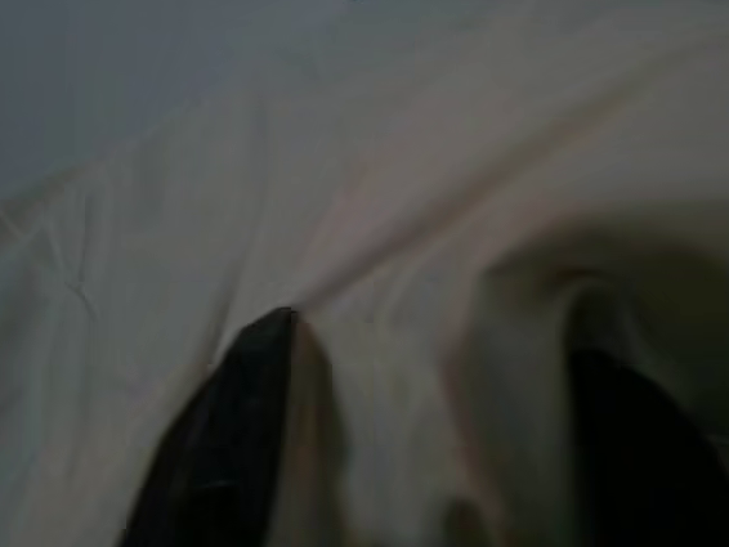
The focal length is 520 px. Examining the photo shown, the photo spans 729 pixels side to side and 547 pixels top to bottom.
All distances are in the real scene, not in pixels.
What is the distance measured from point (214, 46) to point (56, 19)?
0.286ft

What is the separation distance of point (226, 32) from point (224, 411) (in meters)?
0.284

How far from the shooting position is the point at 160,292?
0.138 m

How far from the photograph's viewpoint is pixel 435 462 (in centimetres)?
8.5

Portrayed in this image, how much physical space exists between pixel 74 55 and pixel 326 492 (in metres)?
0.315

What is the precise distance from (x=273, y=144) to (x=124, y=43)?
0.212 meters

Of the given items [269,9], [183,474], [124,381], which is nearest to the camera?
[183,474]

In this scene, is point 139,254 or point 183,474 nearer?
point 183,474

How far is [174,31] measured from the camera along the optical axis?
0.302 m

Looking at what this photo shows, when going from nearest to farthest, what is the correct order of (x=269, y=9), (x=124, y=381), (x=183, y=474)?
(x=183, y=474)
(x=124, y=381)
(x=269, y=9)

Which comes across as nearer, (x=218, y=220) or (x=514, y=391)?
(x=514, y=391)

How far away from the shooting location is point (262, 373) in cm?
8.6

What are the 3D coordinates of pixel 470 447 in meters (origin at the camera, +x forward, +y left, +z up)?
(0.082, -0.017, -0.027)

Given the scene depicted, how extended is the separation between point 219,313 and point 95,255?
5.4 centimetres

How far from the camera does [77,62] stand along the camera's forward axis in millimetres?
303

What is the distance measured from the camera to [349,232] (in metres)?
0.124

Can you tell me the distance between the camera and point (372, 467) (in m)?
0.091

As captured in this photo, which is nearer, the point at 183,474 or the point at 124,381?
the point at 183,474

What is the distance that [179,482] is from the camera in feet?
0.229

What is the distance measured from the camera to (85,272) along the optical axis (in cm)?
15.1

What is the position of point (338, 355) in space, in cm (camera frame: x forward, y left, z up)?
(9.6, 0.5, -1.5)

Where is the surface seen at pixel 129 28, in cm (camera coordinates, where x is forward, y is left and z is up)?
(29.9, 13.6, 14.2)

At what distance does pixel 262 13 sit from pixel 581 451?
302 millimetres
